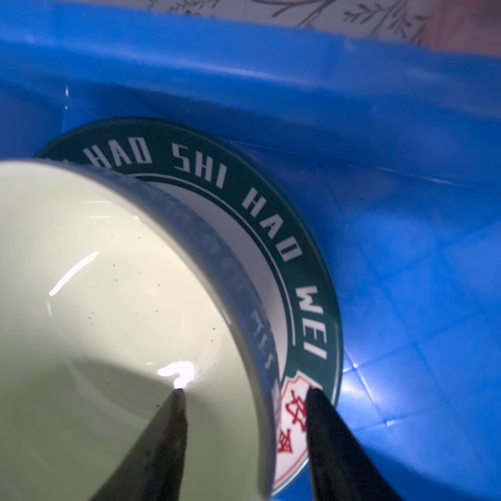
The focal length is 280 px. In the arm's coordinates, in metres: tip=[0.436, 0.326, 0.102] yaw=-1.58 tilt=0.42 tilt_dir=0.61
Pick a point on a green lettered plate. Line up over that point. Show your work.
Green lettered plate: pixel (278, 226)
Where the gripper would land: (269, 338)
Error right in the image ≈ 0.006 m
Error up in the image ≈ 0.053 m
Image right, in the arm's axes = (cos(yaw), sin(yaw)) = (cos(-1.58), sin(-1.58)) = (-0.009, -1.000)
Image up, in the arm's axes = (-sin(yaw), cos(yaw)) = (1.000, -0.009)
Move = error right * image right + error up * image up = 0.006 * (-0.009, -1.000) + 0.053 * (1.000, -0.009) = (0.053, -0.006) m
Goal = tip + move = (0.436, 0.326) + (0.053, -0.006) = (0.489, 0.320) m
Length of the move = sqrt(0.053^2 + (-0.006)^2) = 0.053 m
Already lined up (within 0.02 m)? 0.053 >= 0.02, so no
